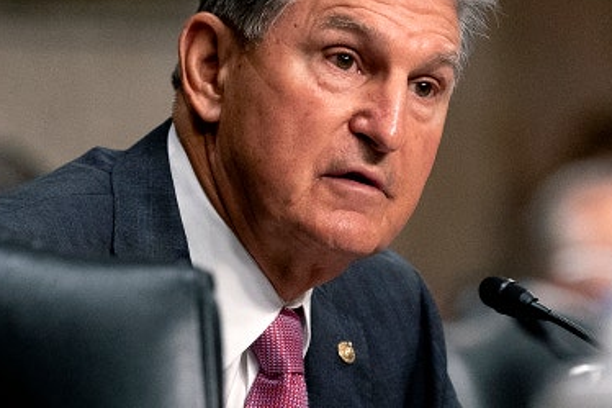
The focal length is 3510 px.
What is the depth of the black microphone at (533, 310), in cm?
429.3
